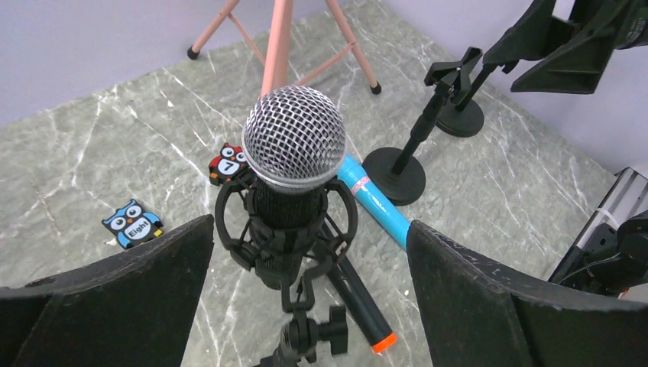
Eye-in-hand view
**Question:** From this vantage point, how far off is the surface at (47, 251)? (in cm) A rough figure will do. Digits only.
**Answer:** 41

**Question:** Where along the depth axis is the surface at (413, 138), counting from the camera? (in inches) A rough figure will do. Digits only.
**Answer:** 18

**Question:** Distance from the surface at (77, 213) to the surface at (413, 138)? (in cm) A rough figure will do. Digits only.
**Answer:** 47

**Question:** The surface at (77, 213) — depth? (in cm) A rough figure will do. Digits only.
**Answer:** 44

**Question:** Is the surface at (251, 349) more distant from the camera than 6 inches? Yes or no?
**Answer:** Yes.

